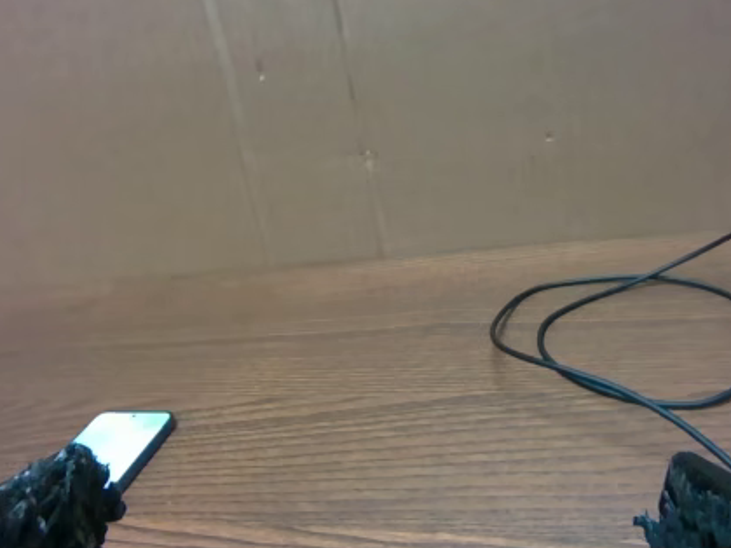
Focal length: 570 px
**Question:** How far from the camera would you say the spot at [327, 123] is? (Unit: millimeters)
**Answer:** 604

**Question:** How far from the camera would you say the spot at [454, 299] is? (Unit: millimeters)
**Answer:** 535

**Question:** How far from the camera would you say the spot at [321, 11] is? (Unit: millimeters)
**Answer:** 558

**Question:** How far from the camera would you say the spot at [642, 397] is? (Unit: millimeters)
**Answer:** 355

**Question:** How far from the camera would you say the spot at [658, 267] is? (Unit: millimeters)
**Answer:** 498

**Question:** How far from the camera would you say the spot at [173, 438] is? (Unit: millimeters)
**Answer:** 438

